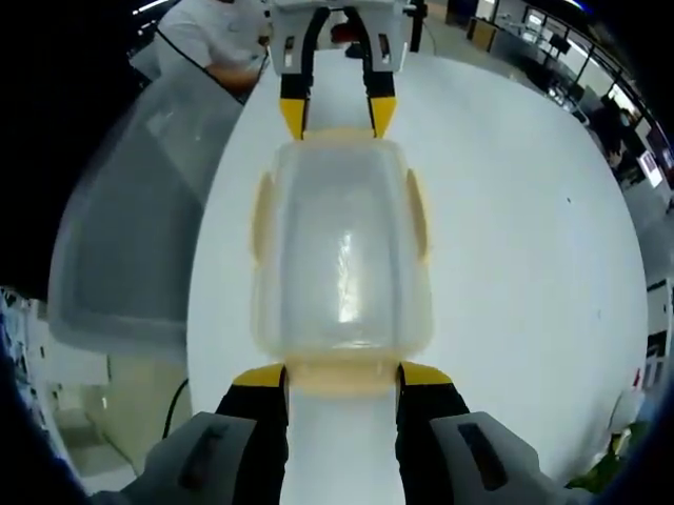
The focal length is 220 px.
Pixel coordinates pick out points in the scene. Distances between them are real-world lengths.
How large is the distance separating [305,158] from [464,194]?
0.192m

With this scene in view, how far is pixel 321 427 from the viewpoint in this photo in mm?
169

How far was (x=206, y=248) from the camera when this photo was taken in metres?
0.232

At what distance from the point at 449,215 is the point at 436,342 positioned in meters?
0.138

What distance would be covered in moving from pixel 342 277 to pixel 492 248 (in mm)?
175

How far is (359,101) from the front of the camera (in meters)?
0.298

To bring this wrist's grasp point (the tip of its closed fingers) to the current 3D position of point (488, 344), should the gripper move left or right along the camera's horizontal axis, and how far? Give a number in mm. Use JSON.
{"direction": "right", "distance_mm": 141}

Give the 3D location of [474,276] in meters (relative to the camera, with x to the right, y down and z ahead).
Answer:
(0.140, 0.017, 0.205)

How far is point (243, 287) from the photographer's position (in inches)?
8.48

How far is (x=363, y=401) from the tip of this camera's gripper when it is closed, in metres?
0.090

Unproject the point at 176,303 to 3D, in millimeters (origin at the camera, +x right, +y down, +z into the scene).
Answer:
(-206, 55, 221)

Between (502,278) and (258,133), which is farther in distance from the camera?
(258,133)

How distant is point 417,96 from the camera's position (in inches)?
11.98

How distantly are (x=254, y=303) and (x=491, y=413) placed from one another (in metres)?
0.284

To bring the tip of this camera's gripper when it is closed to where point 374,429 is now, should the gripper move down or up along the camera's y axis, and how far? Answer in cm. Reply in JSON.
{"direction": "down", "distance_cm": 10.6}

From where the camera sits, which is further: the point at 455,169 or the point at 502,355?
the point at 455,169

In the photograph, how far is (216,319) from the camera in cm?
20.7

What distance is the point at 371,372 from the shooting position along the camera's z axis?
11.1 centimetres

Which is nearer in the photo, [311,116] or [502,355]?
[502,355]

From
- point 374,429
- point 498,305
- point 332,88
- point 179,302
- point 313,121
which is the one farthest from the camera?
point 332,88

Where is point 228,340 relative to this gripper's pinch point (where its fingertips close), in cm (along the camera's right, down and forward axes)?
(-12.8, 2.8, 7.2)

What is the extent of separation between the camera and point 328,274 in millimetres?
190

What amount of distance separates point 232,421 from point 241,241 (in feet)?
0.677

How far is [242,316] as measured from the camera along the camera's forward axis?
0.678 ft

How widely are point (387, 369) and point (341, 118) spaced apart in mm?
323

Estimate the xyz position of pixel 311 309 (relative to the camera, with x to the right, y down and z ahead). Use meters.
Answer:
(-0.024, 0.041, 0.178)

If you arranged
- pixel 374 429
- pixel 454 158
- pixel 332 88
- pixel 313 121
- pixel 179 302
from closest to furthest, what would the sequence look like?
pixel 374 429, pixel 179 302, pixel 454 158, pixel 313 121, pixel 332 88
